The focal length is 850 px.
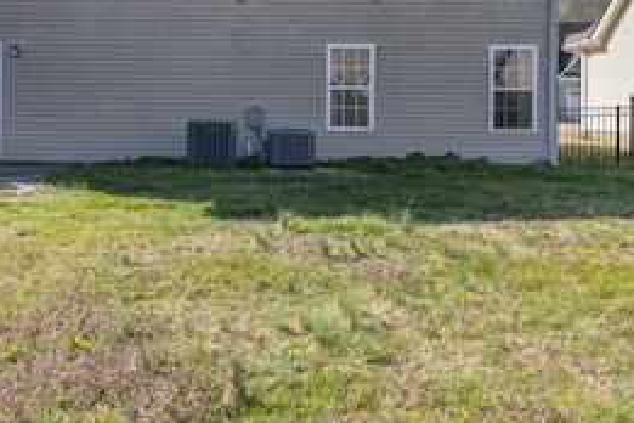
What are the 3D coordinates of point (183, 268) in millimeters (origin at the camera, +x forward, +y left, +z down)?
(6770, 1079, 447)

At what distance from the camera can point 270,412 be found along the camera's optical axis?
13.9 ft

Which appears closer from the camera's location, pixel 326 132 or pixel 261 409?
pixel 261 409

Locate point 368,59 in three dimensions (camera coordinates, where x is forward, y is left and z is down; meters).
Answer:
(15.51, -0.91, -2.80)

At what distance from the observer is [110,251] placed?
24.1 ft

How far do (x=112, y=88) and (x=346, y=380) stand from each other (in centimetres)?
1140

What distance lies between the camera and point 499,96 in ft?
52.0

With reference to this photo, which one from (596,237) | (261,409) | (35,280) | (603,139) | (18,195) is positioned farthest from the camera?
(603,139)

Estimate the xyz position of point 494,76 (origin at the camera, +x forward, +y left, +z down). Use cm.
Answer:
(1580, -320, -250)

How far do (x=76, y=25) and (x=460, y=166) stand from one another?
7241mm

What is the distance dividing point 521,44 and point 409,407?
1251cm

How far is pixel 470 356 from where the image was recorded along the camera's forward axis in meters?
5.12

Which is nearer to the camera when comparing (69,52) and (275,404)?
(275,404)

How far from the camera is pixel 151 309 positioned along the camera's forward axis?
573 cm

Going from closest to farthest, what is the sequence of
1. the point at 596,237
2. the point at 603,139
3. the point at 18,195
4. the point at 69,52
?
1. the point at 596,237
2. the point at 18,195
3. the point at 69,52
4. the point at 603,139

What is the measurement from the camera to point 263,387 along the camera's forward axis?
449cm

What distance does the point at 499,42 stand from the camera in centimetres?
1569

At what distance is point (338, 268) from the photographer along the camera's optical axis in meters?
7.04

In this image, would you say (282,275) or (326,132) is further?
(326,132)

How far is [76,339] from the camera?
5.03 metres

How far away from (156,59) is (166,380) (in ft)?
37.0

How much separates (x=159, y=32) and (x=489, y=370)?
451 inches

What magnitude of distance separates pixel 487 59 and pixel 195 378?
12.3 metres
